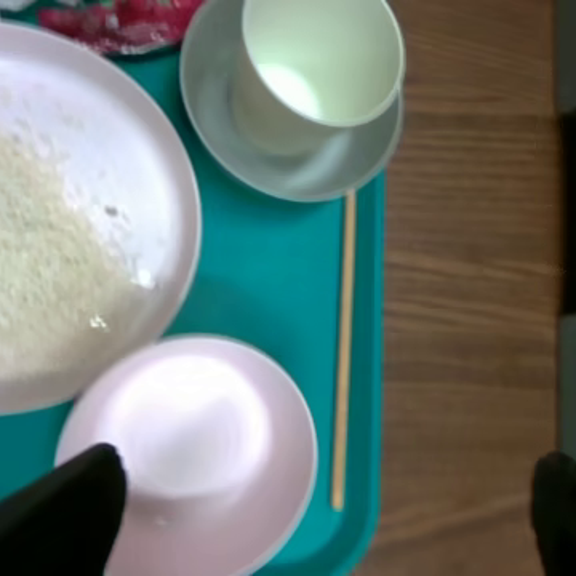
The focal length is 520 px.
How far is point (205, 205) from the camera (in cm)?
29.7
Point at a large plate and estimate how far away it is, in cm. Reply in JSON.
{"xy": [130, 144], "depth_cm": 27.4}
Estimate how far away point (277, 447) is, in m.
0.279
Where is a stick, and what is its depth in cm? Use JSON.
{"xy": [344, 346], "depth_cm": 31.8}
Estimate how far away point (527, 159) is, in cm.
37.9
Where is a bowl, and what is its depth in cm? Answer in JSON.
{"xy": [224, 152], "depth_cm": 26.0}
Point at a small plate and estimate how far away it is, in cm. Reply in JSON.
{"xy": [194, 448], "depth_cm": 27.4}
